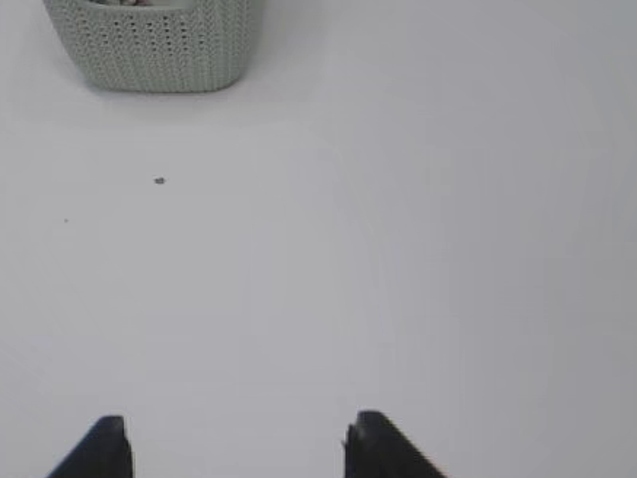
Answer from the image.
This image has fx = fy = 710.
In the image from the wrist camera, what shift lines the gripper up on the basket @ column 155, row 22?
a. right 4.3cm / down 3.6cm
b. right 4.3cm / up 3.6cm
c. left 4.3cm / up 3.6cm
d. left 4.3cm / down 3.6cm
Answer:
c
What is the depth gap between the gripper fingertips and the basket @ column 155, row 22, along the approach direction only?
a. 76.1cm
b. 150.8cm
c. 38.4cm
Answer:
c
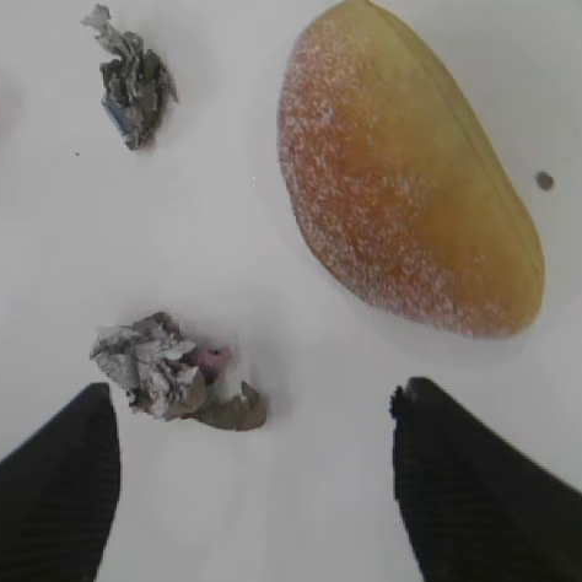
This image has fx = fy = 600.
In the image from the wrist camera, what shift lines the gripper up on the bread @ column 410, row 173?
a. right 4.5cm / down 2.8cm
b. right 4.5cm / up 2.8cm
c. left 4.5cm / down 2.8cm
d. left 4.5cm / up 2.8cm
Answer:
b
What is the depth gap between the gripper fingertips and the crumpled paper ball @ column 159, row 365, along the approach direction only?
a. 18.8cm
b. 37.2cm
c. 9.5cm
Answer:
c
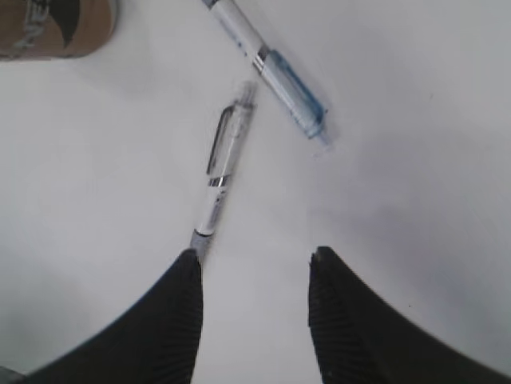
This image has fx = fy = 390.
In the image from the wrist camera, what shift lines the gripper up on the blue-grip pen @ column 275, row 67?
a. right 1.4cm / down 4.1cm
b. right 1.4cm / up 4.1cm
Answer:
b
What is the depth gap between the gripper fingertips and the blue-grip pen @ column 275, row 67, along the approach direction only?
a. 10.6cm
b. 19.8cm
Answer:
a
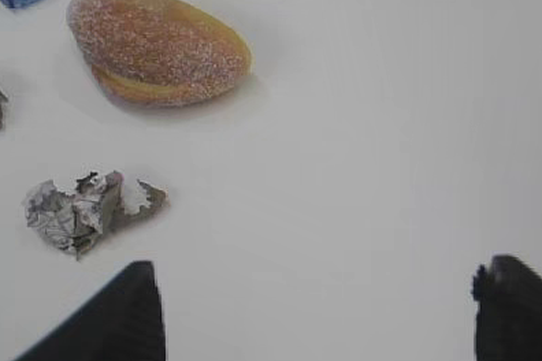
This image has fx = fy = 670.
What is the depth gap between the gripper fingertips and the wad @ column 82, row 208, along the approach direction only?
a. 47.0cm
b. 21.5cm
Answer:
b
